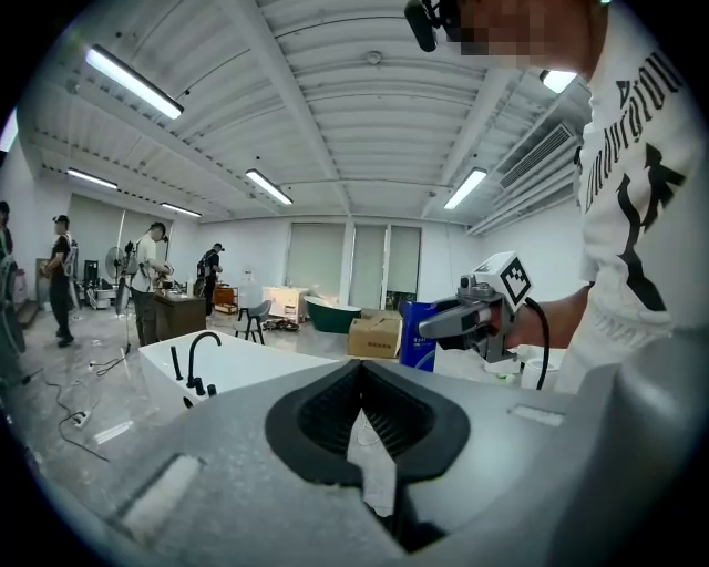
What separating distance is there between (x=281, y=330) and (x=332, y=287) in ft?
5.405

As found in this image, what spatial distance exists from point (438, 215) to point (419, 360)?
4096 mm

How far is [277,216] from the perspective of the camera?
4.301 m

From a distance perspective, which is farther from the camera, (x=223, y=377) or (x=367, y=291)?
(x=367, y=291)

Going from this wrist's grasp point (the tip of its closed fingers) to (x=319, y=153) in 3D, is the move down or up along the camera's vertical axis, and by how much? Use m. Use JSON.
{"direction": "up", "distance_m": 1.666}

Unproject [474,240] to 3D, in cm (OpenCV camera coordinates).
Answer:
(297.9, -100.2, 364.9)

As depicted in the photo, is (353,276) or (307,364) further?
(353,276)

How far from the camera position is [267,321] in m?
3.356

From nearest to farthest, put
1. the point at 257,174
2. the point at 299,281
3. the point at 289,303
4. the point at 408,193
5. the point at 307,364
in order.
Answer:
the point at 307,364 → the point at 257,174 → the point at 408,193 → the point at 289,303 → the point at 299,281

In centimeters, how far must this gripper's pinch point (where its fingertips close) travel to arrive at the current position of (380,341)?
249.9

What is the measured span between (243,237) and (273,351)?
462.4 centimetres

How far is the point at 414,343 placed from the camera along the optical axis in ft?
0.695

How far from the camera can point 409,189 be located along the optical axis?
2.814m

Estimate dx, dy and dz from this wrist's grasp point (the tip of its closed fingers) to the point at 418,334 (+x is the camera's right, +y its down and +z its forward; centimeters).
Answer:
(7.5, 2.0, 10.2)

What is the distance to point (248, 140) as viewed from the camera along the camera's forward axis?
5.320 feet

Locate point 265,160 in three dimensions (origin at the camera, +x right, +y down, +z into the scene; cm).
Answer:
(-143.0, -190.4, 211.1)

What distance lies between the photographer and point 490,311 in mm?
188

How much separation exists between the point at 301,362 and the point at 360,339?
1.485 meters

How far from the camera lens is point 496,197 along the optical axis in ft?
7.560

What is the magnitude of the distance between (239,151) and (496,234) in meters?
5.107

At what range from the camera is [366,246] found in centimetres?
415.9

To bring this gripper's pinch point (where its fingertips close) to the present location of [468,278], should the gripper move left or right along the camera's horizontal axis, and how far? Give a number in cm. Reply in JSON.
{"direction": "right", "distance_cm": 17.0}

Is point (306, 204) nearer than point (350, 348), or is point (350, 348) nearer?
point (350, 348)

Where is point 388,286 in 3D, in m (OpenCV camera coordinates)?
(0.793, 0.140, 4.086)

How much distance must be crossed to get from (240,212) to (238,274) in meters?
1.895

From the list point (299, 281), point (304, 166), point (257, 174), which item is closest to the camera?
point (257, 174)

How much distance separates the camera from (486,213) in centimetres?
296.5
